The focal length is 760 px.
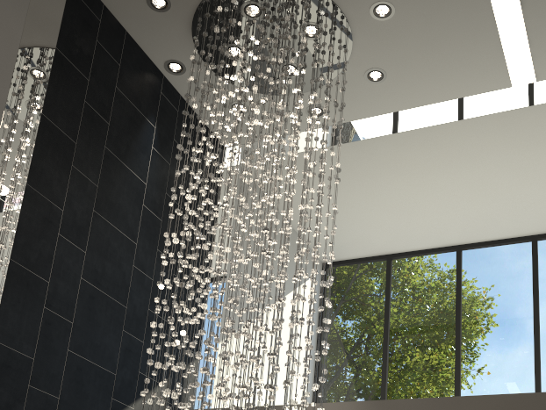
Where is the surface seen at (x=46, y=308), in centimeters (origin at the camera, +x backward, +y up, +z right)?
(-515, -70, -154)

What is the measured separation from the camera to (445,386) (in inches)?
328

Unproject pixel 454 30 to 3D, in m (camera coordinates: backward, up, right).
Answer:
(-6.32, 1.32, 1.42)

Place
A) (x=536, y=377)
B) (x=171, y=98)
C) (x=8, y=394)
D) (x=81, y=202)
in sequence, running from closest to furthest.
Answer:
(x=8, y=394) → (x=81, y=202) → (x=171, y=98) → (x=536, y=377)

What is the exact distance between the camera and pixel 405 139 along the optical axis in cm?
753

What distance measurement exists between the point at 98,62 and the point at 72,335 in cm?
217

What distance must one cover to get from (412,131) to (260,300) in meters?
3.26

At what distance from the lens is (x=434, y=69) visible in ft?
22.0

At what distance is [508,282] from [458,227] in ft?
2.79

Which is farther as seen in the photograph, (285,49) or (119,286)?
(285,49)

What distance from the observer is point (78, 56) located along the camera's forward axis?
19.8 ft

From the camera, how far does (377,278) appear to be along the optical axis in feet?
31.0

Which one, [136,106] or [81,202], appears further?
[136,106]

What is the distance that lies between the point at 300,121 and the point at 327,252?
360 centimetres

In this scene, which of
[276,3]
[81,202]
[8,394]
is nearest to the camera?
[8,394]

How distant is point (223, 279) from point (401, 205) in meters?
3.63

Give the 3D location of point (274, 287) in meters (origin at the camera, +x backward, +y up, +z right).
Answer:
(-8.46, -0.91, 0.01)

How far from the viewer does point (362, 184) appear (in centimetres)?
826

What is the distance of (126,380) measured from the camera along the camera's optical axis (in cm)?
577

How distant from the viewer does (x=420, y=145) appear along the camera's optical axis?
7.59m

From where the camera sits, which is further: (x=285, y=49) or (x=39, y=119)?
(x=285, y=49)

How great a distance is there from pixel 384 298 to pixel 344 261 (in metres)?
0.80

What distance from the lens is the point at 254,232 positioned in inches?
201
